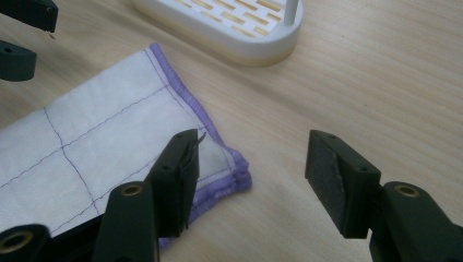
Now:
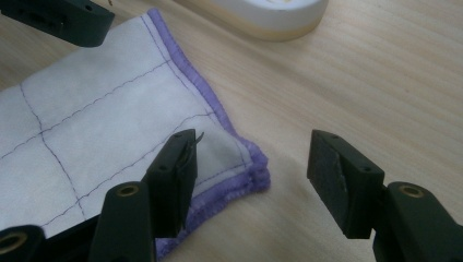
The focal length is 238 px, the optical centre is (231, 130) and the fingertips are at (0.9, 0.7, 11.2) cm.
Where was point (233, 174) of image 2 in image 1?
[220, 176]
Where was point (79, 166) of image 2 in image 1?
[93, 174]
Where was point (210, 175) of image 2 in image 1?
[201, 177]
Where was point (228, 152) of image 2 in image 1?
[216, 158]
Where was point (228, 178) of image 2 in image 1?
[217, 180]
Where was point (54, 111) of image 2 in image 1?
[72, 129]
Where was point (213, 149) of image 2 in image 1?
[204, 155]
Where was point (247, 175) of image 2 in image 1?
[231, 177]
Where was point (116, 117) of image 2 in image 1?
[124, 133]
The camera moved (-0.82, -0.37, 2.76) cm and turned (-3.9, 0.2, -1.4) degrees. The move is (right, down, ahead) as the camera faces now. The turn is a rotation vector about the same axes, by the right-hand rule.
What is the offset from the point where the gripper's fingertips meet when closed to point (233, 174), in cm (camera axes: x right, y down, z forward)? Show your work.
In image 1: (220, 176)
Lens distortion: small, but the shift is too small to rely on once the turn is undone
Estimated depth ≈ 11.7 cm
Right of the camera = (x - centre x) · depth / focal length = (233 - 231) · 11.7 / 238 = 0.1 cm
Down from the camera = (y - centre y) · depth / focal length = (174 - 130) · 11.7 / 238 = 2.2 cm
From the fingertips = (right, down, depth) - fingertips = (0.1, 2.2, 11.7) - (0.9, 0.7, 11.2) = (-0.8, 1.5, 0.5) cm
Would the fingertips close on that exact spot? maybe
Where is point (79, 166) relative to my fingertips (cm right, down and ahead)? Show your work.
In image 1: (93, 174)
Lens distortion: small, but the shift is too small to rely on once the turn is undone
Estimated depth ≈ 13.1 cm
Right of the camera = (x - centre x) · depth / focal length = (79 - 231) · 13.1 / 238 = -8.4 cm
Down from the camera = (y - centre y) · depth / focal length = (166 - 130) · 13.1 / 238 = 2.0 cm
From the fingertips = (right, down, depth) - fingertips = (-8.4, 2.0, 13.1) - (0.9, 0.7, 11.2) = (-9.3, 1.3, 1.9) cm
Would the fingertips close on that exact spot? no
